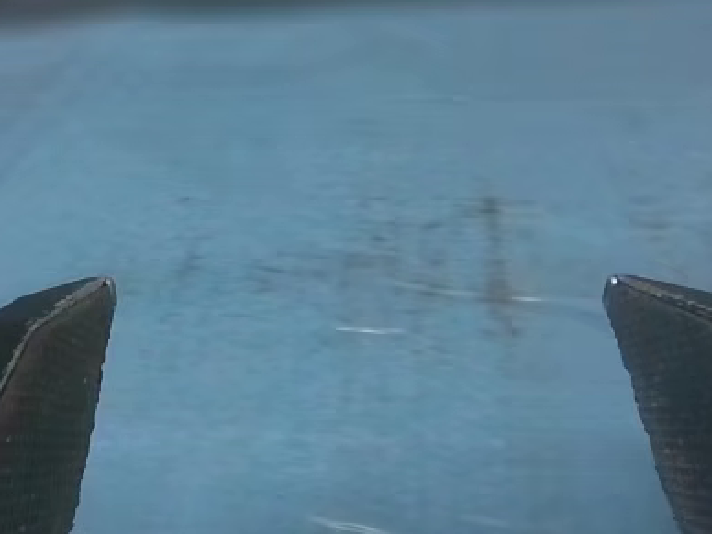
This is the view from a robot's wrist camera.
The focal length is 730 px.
- which is deeper the point at [338, 30] or the point at [413, 404]
Use a full sentence.
- Between the point at [338, 30] and the point at [413, 404], the one lying at greater depth is the point at [338, 30].
- Which of the point at [560, 279] or the point at [300, 404] is the shorter distance from the camera? Use a full sentence.
- Between the point at [560, 279] and the point at [300, 404], the one closer to the camera is the point at [300, 404].
- Please tell me the depth of the point at [356, 276] as seen from the camera. Tell me briefly.
- The depth of the point at [356, 276] is 19.8 cm.
